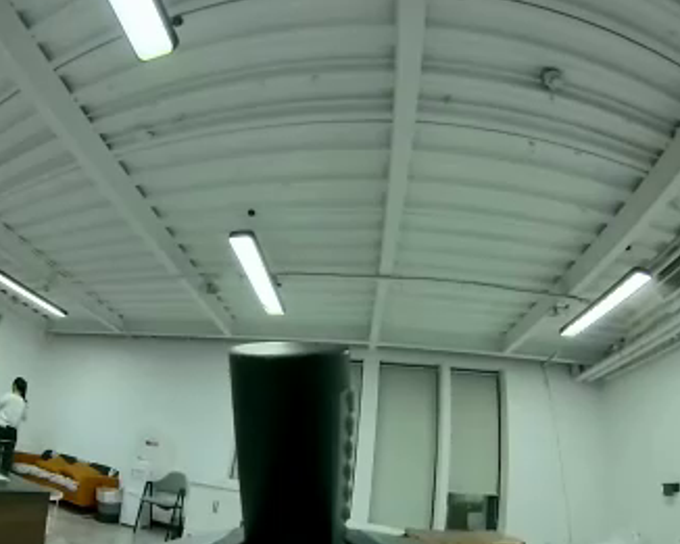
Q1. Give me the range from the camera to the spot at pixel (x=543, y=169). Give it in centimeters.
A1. 208.2 cm

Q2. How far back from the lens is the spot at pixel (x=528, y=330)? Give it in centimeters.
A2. 346.4 cm

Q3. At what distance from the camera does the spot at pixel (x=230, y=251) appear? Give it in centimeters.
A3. 300.2 cm

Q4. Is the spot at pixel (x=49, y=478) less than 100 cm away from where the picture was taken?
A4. No

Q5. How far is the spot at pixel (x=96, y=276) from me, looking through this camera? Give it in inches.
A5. 128.9 in

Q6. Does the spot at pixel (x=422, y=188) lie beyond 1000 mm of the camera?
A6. Yes

